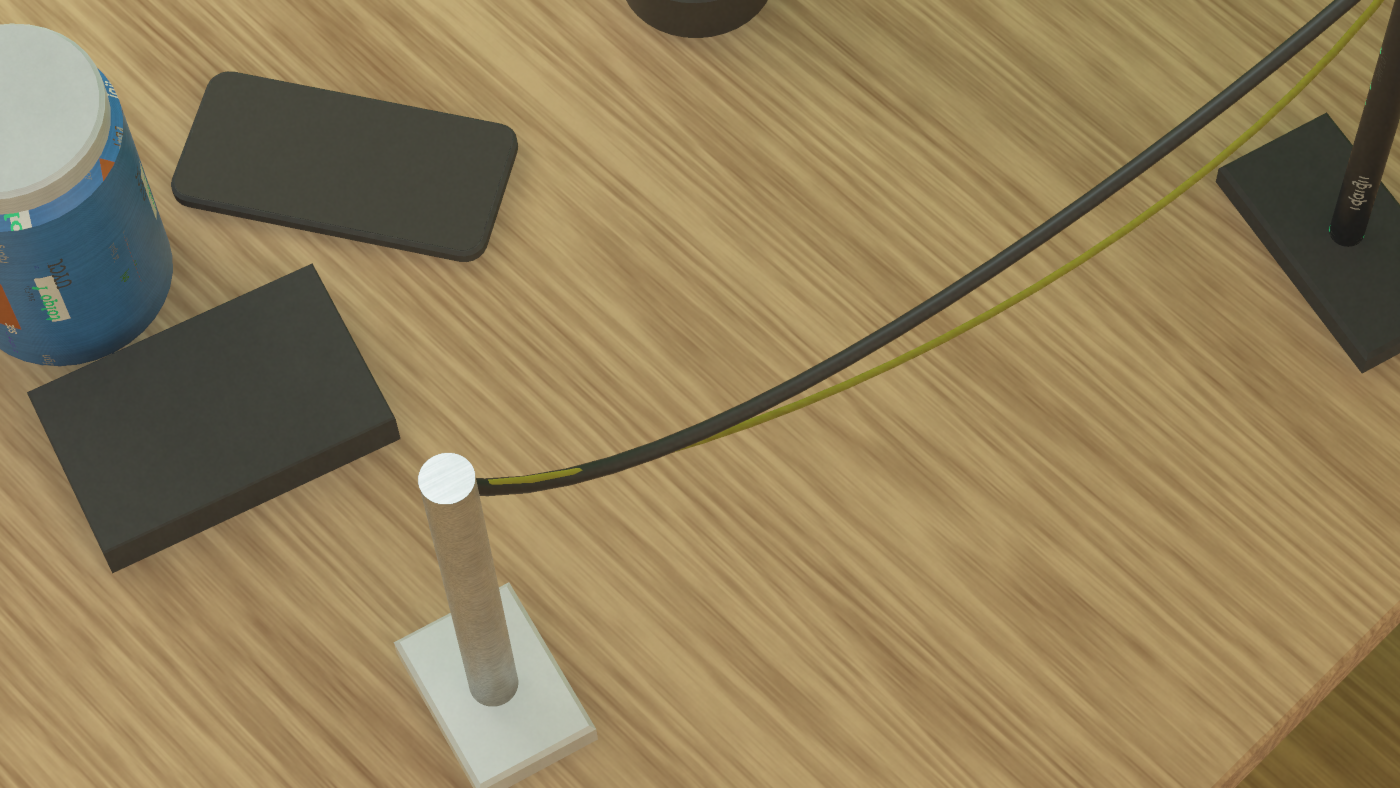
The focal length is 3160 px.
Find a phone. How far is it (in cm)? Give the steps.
Pixel: (346, 166)
Edges: (189, 134), (502, 197)
Apparent span = sqrt((502 - 189)^2 + (197 - 134)^2) = 319 px
True span ≈ 14.2 cm
Depth = focal length * true span / apparent span = 3160 * 14.2 / 319 = 140.7 cm
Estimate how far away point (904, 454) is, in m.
1.30
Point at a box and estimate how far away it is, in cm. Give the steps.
Pixel: (213, 417)
Edges: (70, 482), (357, 348)
Apparent span = sqrt((357 - 70)^2 + (482 - 348)^2) = 317 px
True span ≈ 12.9 cm
Depth = focal length * true span / apparent span = 3160 * 12.9 / 317 = 128.6 cm
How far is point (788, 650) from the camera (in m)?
1.26
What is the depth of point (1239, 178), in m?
1.34
